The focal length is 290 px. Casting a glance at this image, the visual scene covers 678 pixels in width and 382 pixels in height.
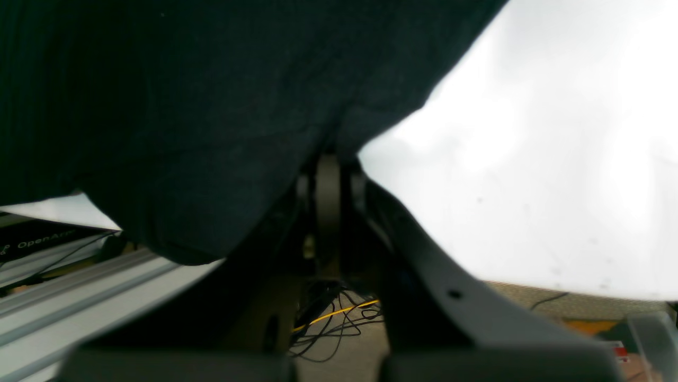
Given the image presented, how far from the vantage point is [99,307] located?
249 mm

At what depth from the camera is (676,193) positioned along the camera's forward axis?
116 millimetres

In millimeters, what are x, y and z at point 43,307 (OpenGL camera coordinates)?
(-230, -90, -220)

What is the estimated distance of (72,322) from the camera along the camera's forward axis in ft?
0.753

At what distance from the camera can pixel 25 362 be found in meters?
0.199

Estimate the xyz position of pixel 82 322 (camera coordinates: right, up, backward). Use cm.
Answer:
(-21.1, -10.8, -23.5)

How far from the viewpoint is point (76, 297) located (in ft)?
0.786

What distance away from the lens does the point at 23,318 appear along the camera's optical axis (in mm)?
208

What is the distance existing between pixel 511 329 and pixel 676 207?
13.1cm

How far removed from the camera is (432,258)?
0.215 feet

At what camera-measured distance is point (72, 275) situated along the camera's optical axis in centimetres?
26.2

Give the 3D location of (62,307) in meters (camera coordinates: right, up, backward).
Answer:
(-0.222, -0.093, -0.229)

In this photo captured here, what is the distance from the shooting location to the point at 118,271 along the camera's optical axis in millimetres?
276
